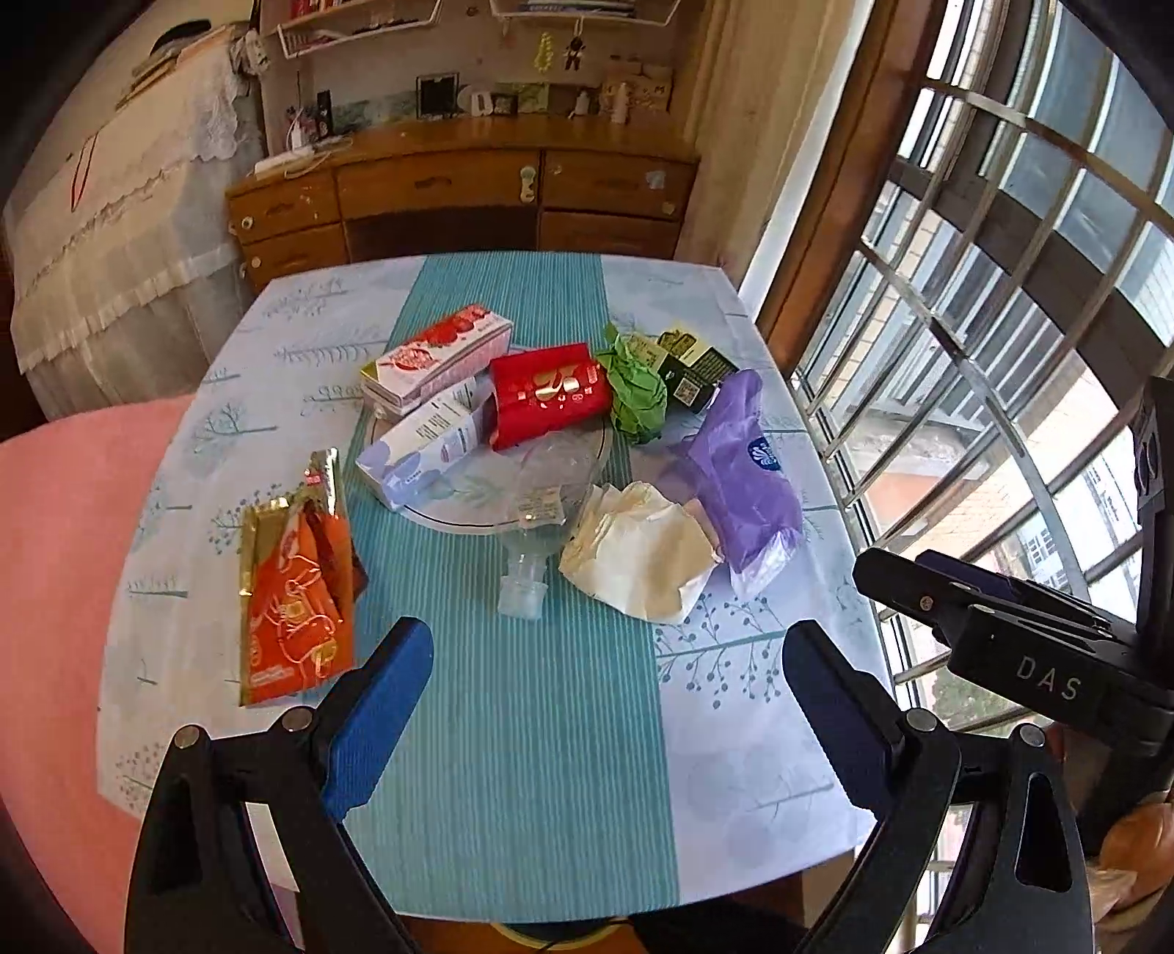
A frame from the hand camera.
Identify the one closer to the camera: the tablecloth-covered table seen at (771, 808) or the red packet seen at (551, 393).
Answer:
The tablecloth-covered table is nearer.
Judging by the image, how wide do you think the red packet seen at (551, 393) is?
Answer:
It measures about 9 centimeters.
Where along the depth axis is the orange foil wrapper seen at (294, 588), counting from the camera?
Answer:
Somewhere near 23 centimeters.
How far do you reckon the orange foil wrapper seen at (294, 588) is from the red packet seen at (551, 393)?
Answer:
Around 23 centimeters.
